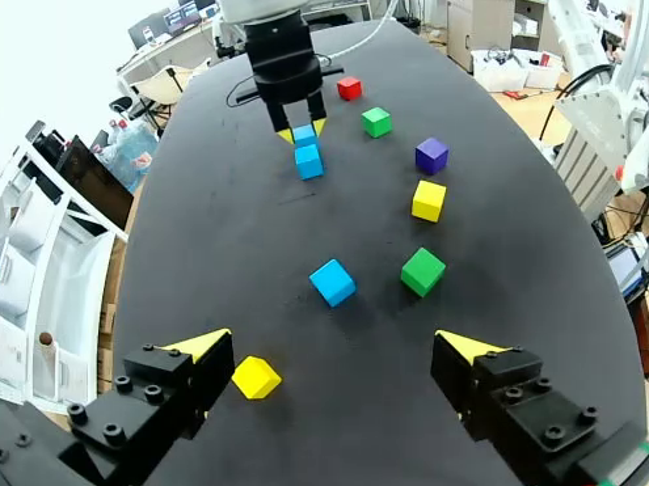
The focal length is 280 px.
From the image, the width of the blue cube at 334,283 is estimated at 0.03 m.
